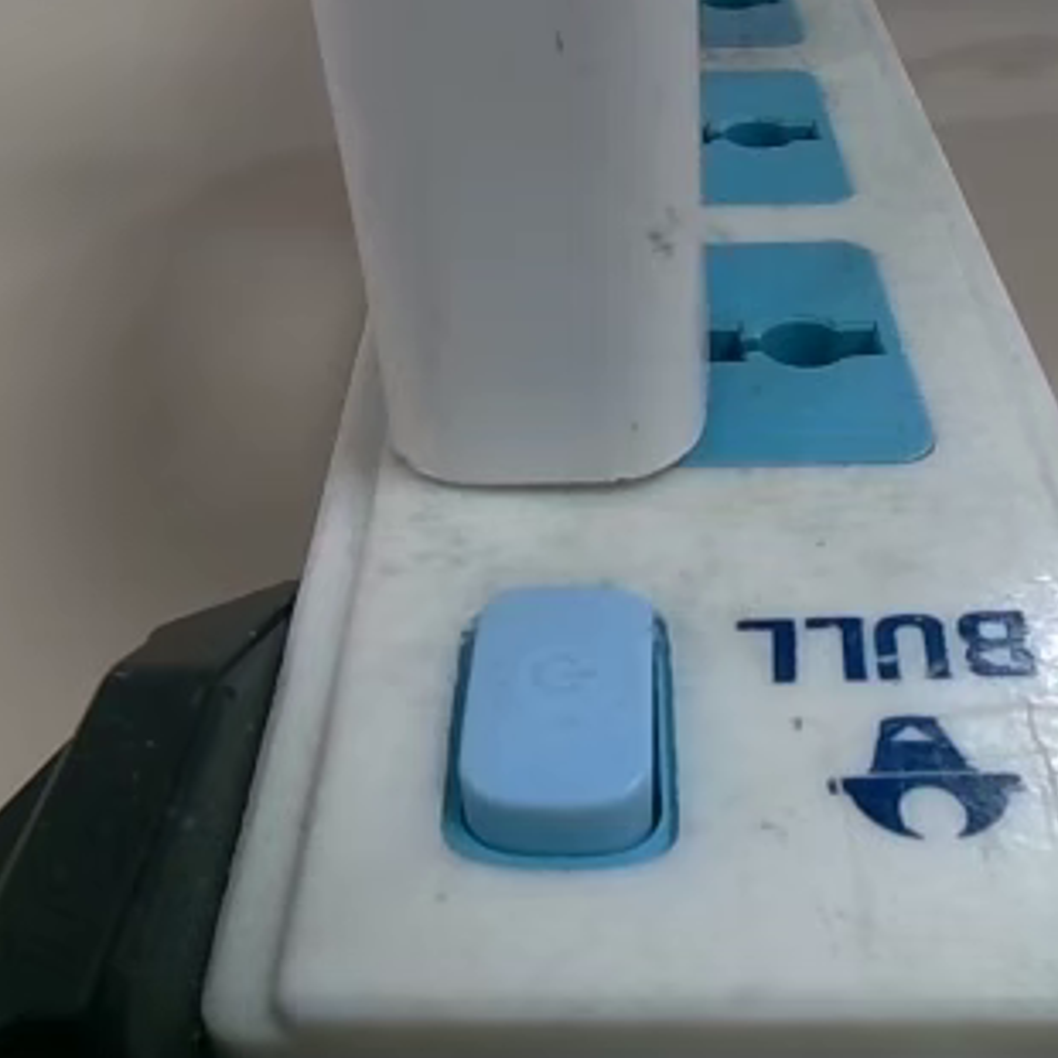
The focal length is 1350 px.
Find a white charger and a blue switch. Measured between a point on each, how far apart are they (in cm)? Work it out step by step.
White charger: pixel (503, 83), depth ≈ 7.4 cm
Blue switch: pixel (564, 725), depth ≈ 7.4 cm
Offset across the image ≈ 3.5 cm
Depth offset = 7.4 - 7.4 = 0.0 cm
Straight-line distance = √(offset across the image² + depth offset²) = √(3.5² + 0.0²) = 3.5 cm
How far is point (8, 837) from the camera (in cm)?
6.8
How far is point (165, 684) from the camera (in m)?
0.077
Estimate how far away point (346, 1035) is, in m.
0.065
